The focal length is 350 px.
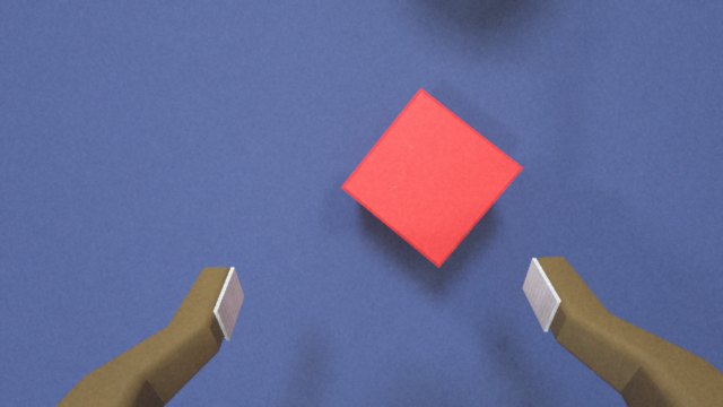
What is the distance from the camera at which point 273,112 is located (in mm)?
189

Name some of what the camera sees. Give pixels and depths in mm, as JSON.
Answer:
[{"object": "block", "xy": [430, 178], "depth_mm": 133}]

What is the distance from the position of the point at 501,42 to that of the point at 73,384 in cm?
30.1

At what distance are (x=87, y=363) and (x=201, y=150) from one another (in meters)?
0.140

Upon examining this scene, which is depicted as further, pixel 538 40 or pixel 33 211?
pixel 33 211

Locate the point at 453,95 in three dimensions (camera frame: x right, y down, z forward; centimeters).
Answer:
(4.7, -5.5, 17.9)

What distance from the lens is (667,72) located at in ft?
0.555

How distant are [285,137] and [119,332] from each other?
14.6 centimetres

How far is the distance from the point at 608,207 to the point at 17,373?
1.113ft

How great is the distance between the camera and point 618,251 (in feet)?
0.566

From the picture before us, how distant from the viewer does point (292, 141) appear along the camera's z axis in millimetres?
188

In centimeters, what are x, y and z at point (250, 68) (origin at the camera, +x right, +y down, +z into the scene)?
(-6.0, -7.3, 19.0)

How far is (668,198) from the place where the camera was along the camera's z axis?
170mm

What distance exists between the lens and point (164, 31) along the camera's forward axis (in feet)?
0.638

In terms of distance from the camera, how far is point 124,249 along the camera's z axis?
19.9 cm

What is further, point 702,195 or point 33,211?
point 33,211

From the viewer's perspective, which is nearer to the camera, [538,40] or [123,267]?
[538,40]

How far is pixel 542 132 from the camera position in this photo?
17.5cm
